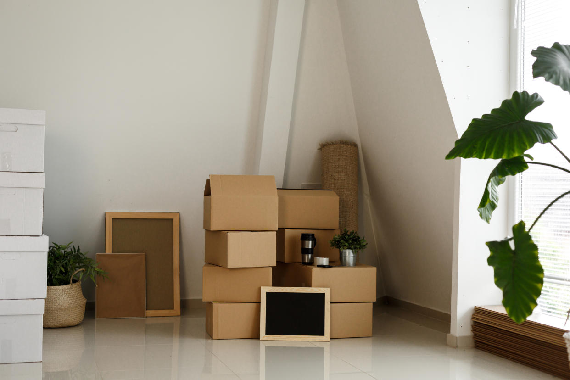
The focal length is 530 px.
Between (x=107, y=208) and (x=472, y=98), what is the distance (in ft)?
8.97

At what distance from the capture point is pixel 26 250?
284cm

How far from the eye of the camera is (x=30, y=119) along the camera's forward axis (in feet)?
9.48

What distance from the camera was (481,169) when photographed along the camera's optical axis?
316 cm

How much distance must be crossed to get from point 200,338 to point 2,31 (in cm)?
237

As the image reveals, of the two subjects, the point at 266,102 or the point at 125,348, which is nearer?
the point at 125,348

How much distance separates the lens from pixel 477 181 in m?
3.16

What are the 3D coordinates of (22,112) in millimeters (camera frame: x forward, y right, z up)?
(2885, -1426, 420)

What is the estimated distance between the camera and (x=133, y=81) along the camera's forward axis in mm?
3814

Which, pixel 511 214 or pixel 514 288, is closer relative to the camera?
pixel 514 288

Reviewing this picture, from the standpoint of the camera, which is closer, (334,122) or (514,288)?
(514,288)

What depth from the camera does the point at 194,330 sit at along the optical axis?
3.61m

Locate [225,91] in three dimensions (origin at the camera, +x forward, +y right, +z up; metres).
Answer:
(4.01, -0.45, 0.75)

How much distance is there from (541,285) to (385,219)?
2.53m

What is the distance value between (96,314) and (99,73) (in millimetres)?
1756

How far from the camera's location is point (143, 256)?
163 inches

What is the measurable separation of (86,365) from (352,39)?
9.02 ft

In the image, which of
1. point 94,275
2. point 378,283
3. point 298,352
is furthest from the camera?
point 378,283

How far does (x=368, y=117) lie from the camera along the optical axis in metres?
4.06

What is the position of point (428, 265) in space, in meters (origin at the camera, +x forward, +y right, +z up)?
(3.99, 1.08, -0.57)

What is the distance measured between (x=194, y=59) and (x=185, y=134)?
567 mm

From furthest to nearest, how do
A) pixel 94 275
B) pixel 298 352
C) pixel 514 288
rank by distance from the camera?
pixel 94 275, pixel 298 352, pixel 514 288

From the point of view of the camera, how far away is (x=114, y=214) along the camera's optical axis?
161 inches
